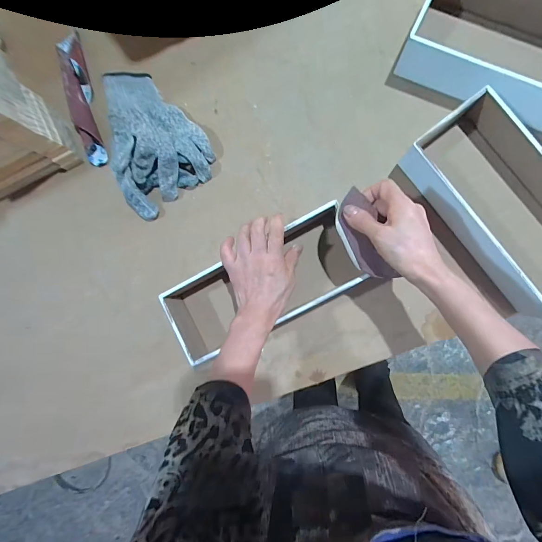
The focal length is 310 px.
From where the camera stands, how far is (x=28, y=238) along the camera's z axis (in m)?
0.50

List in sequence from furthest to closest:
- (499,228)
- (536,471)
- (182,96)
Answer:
1. (182,96)
2. (499,228)
3. (536,471)

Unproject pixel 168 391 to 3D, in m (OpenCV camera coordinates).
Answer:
(-0.154, 0.181, 0.462)

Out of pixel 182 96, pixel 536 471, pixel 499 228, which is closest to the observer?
pixel 536 471

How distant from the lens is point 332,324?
0.43m

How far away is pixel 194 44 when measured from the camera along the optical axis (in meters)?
0.47

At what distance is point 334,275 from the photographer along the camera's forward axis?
425 mm

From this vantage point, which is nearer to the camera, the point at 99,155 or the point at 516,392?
the point at 516,392

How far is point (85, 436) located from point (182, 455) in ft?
1.17

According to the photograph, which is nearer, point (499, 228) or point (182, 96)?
point (499, 228)

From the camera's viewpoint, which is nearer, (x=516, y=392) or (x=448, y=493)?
(x=516, y=392)

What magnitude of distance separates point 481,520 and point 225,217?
553 millimetres

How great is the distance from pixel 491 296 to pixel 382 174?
0.22m

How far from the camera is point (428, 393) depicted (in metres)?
1.12

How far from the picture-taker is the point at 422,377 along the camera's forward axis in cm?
111.8

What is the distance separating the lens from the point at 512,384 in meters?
0.24

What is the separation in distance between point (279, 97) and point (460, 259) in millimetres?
343

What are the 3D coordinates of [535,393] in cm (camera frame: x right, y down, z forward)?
(20.0, 9.3, 23.3)

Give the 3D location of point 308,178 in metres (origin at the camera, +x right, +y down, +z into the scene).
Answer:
(0.055, -0.134, 0.447)

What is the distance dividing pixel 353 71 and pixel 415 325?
36.3 cm

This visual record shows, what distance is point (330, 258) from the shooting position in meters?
0.42

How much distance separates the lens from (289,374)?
1.442 feet

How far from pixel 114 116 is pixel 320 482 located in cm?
57.4
